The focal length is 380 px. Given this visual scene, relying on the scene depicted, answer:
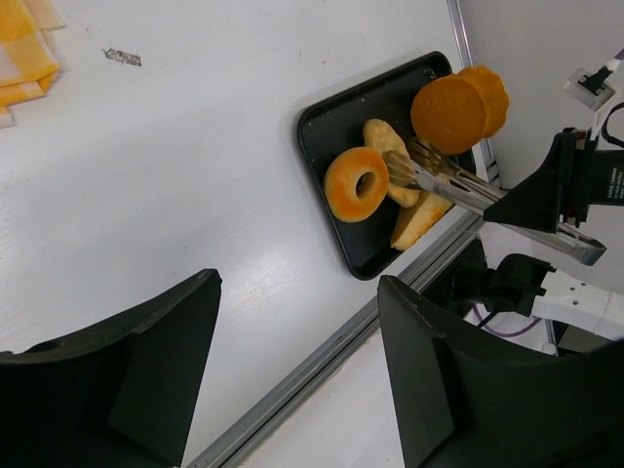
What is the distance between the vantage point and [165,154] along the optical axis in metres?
0.373

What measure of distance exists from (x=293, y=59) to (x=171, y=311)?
426mm

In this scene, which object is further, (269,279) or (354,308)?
(354,308)

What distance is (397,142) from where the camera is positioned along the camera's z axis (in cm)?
52.2

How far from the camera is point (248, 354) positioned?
1.439 ft

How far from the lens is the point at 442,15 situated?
63.8 centimetres

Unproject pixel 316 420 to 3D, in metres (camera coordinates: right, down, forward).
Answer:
(0.006, 0.238, 0.495)

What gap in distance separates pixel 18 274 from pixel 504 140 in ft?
2.730

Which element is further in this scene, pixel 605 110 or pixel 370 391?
pixel 370 391

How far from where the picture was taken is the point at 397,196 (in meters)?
0.534

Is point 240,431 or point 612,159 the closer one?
point 612,159

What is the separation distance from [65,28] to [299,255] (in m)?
0.318

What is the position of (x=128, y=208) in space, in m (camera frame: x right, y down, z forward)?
(-0.171, -0.027, 0.354)

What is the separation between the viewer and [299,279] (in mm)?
479

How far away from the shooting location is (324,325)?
506 mm

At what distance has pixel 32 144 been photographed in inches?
12.10
